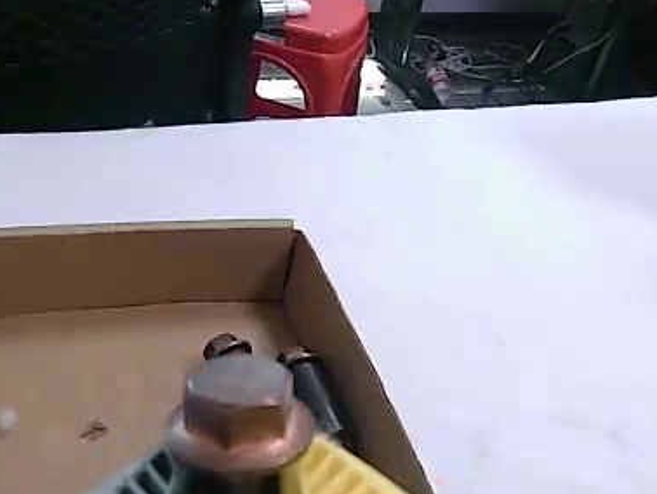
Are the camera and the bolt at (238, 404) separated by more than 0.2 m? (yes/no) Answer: no
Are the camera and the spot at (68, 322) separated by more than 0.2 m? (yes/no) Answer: yes
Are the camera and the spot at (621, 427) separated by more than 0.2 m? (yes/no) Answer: yes
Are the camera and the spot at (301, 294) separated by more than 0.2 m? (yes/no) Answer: yes
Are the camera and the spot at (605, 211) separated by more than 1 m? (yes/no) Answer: no
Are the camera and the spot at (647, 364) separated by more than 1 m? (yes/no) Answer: no
